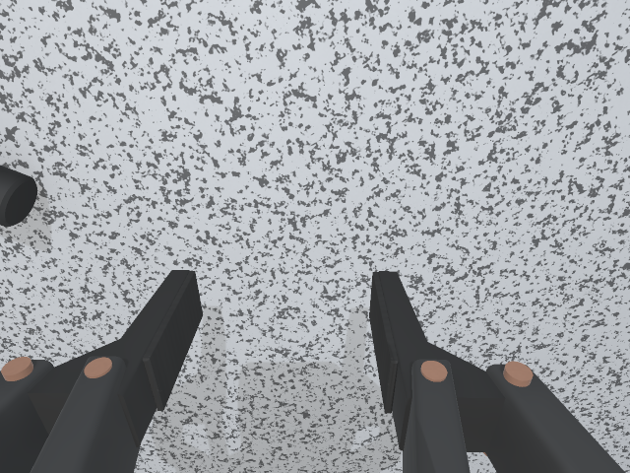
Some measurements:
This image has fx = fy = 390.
[request] Which one is more distant from the lens: the spot at (290,364) or the spot at (521,200)?
[reply] The spot at (290,364)
[request] When you look at this photo, can you tell me which of the two, the spot at (391,123) or the spot at (369,248), is positioned farther away from the camera that took it?
[reply] The spot at (369,248)
[request] How far off is the spot at (311,182) from whoever took this picture?
[reply] Roughly 4.8 inches
